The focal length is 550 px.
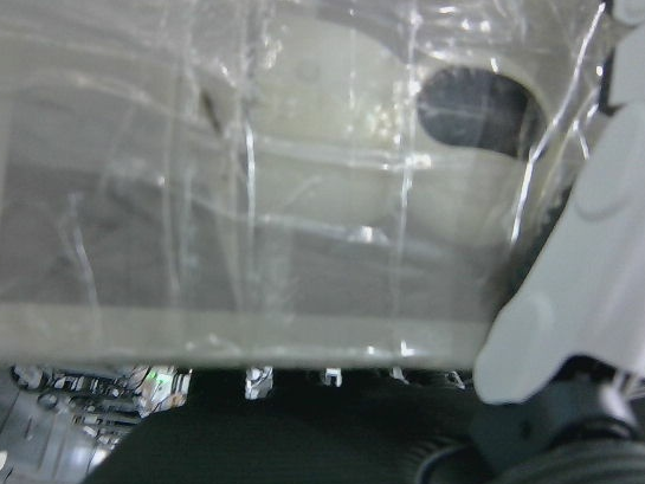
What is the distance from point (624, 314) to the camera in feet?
0.326

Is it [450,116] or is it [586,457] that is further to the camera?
[450,116]

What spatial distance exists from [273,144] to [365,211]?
2.4 cm

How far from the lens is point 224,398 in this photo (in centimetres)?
9.0

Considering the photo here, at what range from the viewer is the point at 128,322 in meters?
0.106

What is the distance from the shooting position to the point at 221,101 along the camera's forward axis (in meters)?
0.112

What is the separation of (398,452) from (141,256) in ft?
0.200

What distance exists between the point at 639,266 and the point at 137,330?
9.3cm

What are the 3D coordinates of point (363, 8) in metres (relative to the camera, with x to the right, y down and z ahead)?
(0.009, -0.053, 0.124)

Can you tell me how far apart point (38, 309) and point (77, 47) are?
0.171 feet

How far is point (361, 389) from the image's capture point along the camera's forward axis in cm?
10.7

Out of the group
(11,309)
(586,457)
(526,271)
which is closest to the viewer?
(586,457)

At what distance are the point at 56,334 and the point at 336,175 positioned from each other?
64mm

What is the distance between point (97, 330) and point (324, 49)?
75mm

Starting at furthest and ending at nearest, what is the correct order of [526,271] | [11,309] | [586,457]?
[526,271], [11,309], [586,457]

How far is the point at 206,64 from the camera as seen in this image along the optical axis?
113 mm

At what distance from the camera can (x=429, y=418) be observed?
0.095 meters

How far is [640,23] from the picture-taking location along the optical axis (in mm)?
113

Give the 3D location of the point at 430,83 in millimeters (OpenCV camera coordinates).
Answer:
(25, -37, 127)

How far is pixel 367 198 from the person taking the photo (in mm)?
118

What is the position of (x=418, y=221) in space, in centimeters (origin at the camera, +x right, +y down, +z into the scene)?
(2.1, -0.4, 12.0)

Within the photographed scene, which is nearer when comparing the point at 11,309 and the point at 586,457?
the point at 586,457
